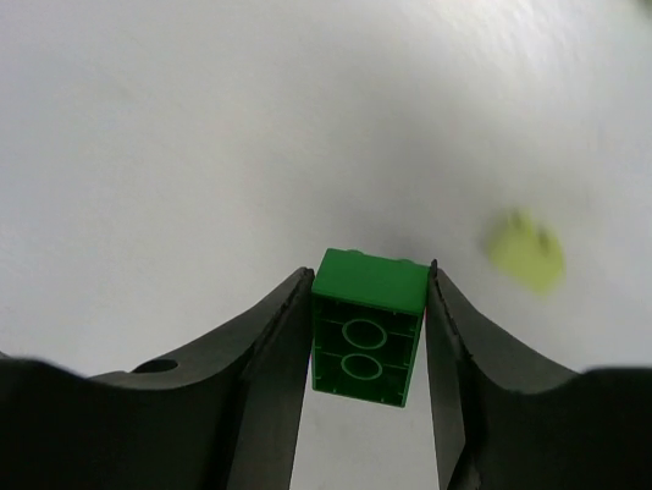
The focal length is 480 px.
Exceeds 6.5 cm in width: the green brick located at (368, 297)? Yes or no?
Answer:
No.
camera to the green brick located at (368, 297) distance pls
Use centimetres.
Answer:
Approximately 12.4 cm.
